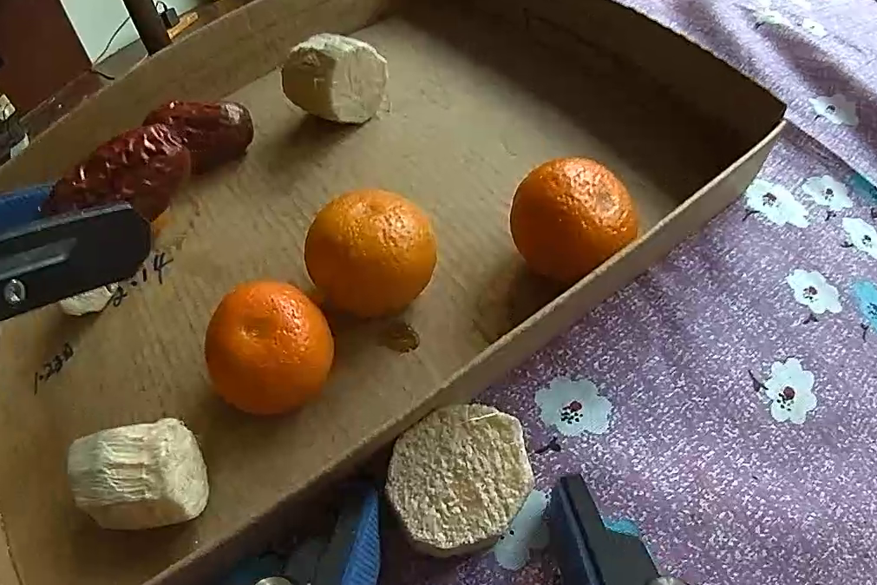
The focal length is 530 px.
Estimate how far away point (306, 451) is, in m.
0.14
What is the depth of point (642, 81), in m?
0.18
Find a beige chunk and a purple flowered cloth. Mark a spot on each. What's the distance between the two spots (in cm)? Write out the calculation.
Beige chunk: at (460, 478), depth ≈ 11.0 cm
Purple flowered cloth: at (850, 400), depth ≈ 12.9 cm
Offset in the image plane ≈ 11.7 cm
Depth offset = 12.9 - 11.0 = 1.9 cm
Total distance = sqrt(offset in the image plane^2 + depth offset^2) = sqrt(11.7^2 + 1.9^2) = 11.9 cm
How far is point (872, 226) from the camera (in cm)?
16.1
